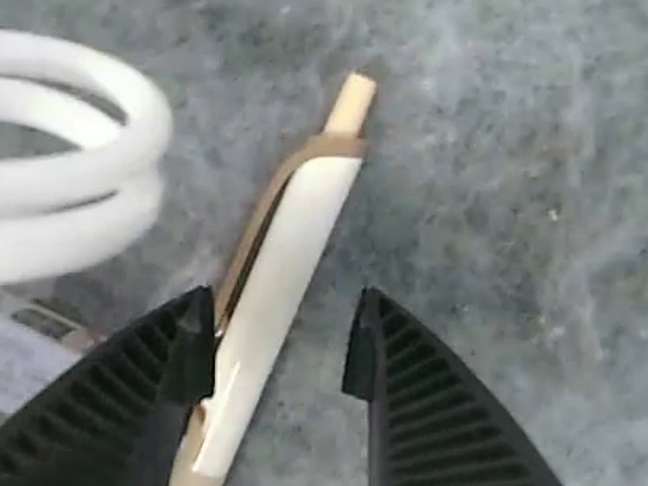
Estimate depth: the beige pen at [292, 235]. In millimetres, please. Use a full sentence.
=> From the viewpoint of this photo, the beige pen at [292, 235] is 127 millimeters away.
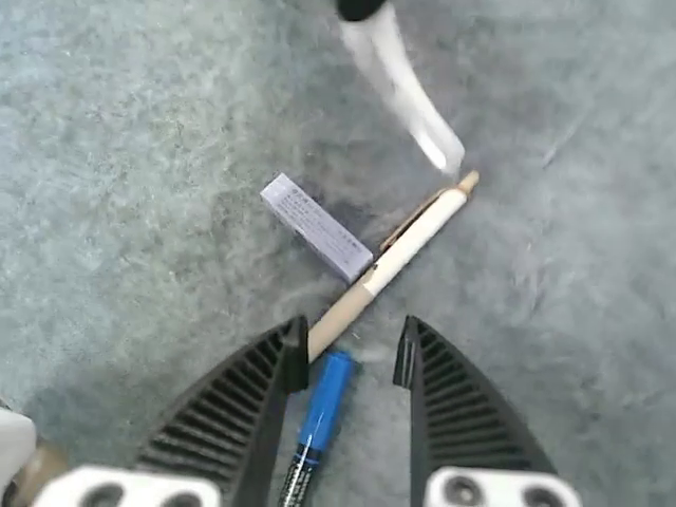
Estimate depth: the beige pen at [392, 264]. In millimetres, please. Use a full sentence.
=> From the viewpoint of this photo, the beige pen at [392, 264] is 214 millimeters away.
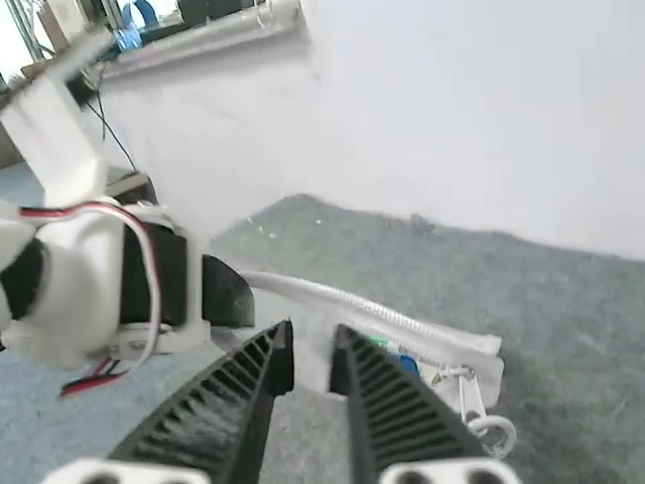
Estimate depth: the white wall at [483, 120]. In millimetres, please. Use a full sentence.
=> From the viewpoint of this photo, the white wall at [483, 120] is 432 millimeters away.
